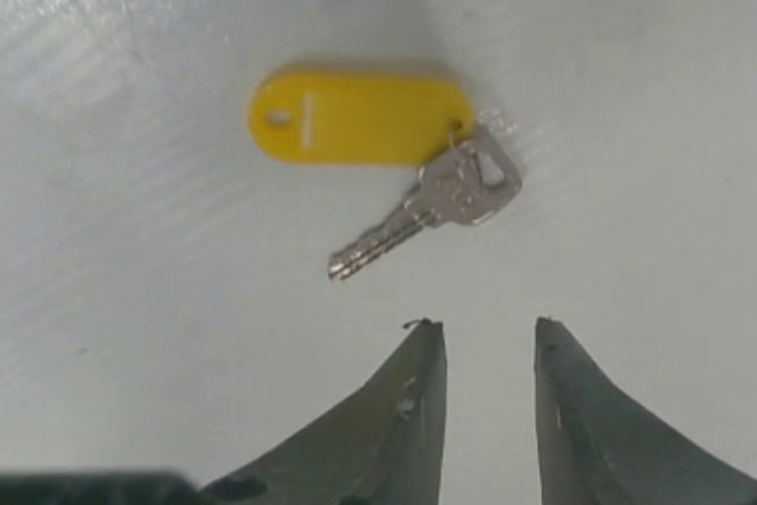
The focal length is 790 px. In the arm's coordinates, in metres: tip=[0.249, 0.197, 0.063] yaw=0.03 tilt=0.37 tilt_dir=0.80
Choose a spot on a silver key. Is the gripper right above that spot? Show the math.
Silver key: pixel (456, 194)
Going straight down, the gripper lands at: (433, 199)
Gap right in the image ~ 0.005 m
Gap up in the image ~ 0.000 m
Image right, in the arm's axes = (cos(yaw), sin(yaw)) = (cos(0.03), sin(0.03)) = (1.000, 0.030)
Image up, in the arm's axes = (-sin(yaw), cos(yaw)) = (-0.030, 1.000)
Move = gap right * image right + gap up * image up = 0.005 * (1.000, 0.030) + 0.000 * (-0.030, 1.000) = (0.005, 0.000) m
New position = tip + move = (0.249, 0.197) + (0.005, 0.000) = (0.254, 0.197) m
Distance to move = sqrt(0.005**2 + 0.000**2) = 0.005 m
Lined up (within 0.02 m)? 0.005 < 0.02, so yes
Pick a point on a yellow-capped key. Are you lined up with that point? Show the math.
Yellow-capped key: pixel (317, 113)
Going straight down, the gripper lands at: (433, 199)
Gap right in the image ~ -0.024 m
Gap up in the image ~ 0.027 m
Image right, in the arm's axes = (cos(yaw), sin(yaw)) = (cos(0.03), sin(0.03)) = (1.000, 0.030)
Image up, in the arm's axes = (-sin(yaw), cos(yaw)) = (-0.030, 1.000)
Move = gap right * image right + gap up * image up = -0.024 * (1.000, 0.030) + 0.027 * (-0.030, 1.000) = (-0.025, 0.026) m
New position = tip + move = (0.249, 0.197) + (-0.025, 0.026) = (0.224, 0.223) m
Distance to move = sqrt((-0.025)**2 + 0.026**2) = 0.036 m
Lined up (within 0.02 m)? 0.036 >= 0.02, so no
